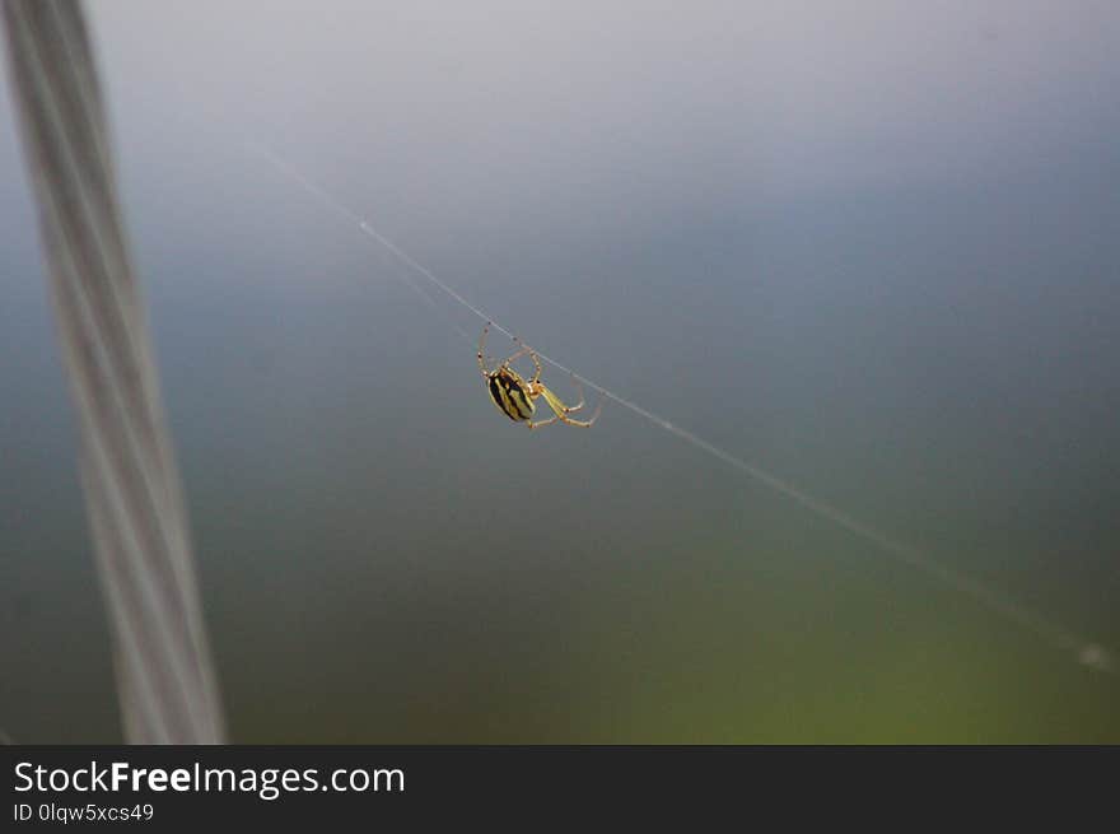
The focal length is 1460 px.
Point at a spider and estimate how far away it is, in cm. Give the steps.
Location: (527, 390)
Edges: (479, 358), (584, 428)
Apparent size = sqrt((584 - 479)^2 + (428 - 358)^2) = 126 px
Real size: about 1.3 cm
Depth = focal length * real size / apparent size = 1460 * 1.3 / 126 = 15.1 cm
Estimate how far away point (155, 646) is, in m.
0.072
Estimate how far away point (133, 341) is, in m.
0.072
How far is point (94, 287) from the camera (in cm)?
7.2
